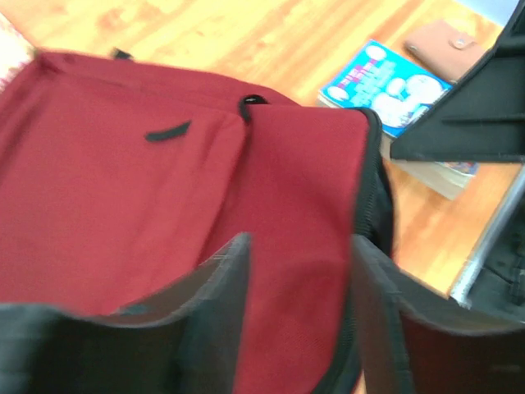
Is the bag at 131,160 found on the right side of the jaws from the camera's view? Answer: No.
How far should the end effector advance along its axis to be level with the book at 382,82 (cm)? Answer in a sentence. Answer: Moving straight along its axis, the tool tip reaches the level of the book at 382,82 after 31.0cm.
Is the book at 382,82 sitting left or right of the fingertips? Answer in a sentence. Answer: Aligning the TCP with the book at 382,82 requires a shift to the right.
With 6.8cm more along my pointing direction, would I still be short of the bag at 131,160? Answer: Yes.
